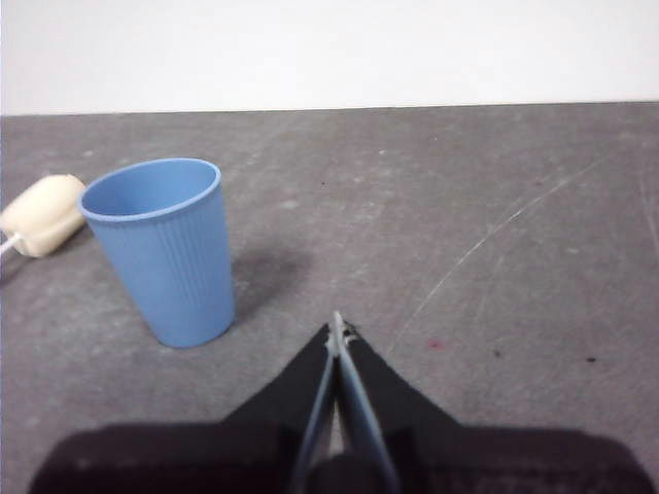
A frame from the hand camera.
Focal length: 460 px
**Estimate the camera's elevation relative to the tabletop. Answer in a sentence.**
The camera is 22.0 cm above the tabletop.

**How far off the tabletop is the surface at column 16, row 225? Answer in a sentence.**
Relative to the tabletop, the height of the surface at column 16, row 225 is 3.6 cm.

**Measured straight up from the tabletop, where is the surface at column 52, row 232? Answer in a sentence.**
The surface at column 52, row 232 is 2.2 cm above the tabletop.

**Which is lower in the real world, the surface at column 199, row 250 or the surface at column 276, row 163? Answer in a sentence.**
The one that's lower is the surface at column 276, row 163.

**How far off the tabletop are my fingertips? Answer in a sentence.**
The tool tip's height over the tabletop is 12.6 cm.

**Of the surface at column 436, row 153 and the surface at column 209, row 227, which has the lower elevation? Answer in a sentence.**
The one that's lower is the surface at column 436, row 153.

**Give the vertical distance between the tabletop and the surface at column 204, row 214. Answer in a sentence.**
Measured up from the tabletop, the surface at column 204, row 214 is at 9.5 cm.

